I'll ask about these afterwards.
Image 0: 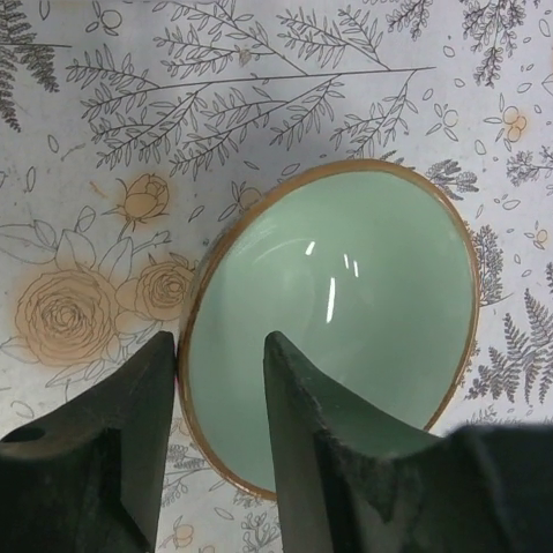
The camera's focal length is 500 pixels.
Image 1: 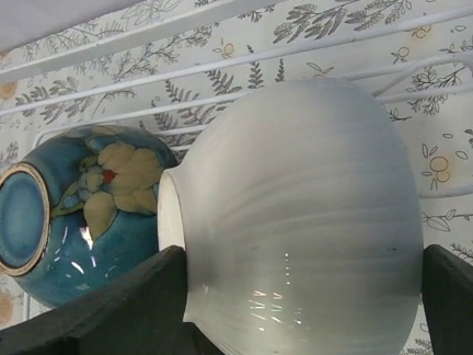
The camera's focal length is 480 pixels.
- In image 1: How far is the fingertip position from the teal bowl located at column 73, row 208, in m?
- The teal bowl located at column 73, row 208 is 0.149m away.
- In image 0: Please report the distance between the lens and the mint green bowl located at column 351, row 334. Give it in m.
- It's about 0.195m away.
